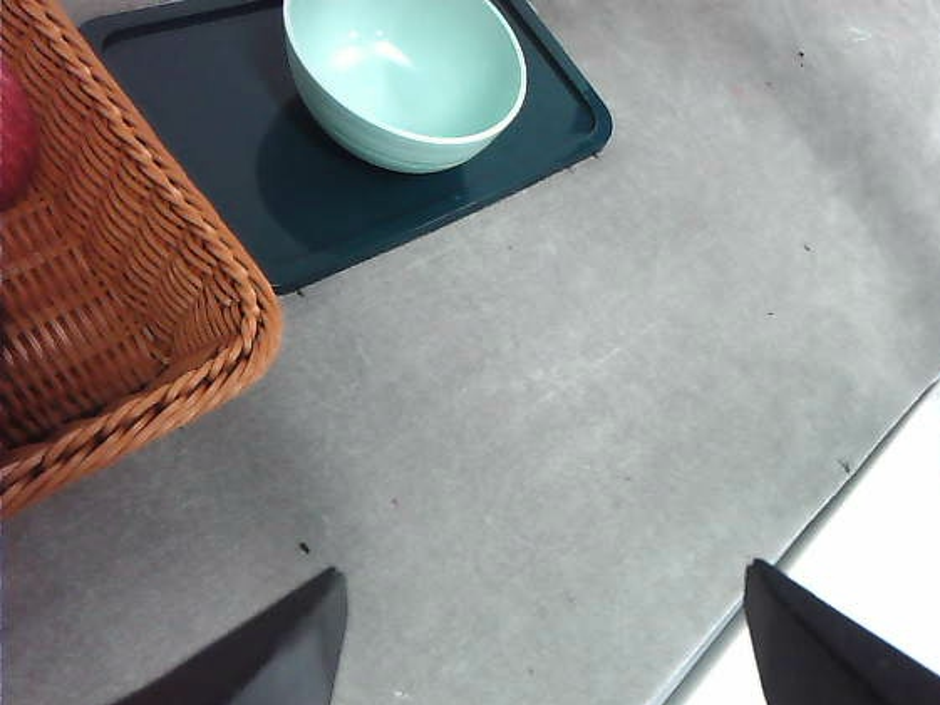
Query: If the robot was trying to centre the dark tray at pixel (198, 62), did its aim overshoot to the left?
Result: No.
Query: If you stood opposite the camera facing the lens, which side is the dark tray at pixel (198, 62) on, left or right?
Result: Right.
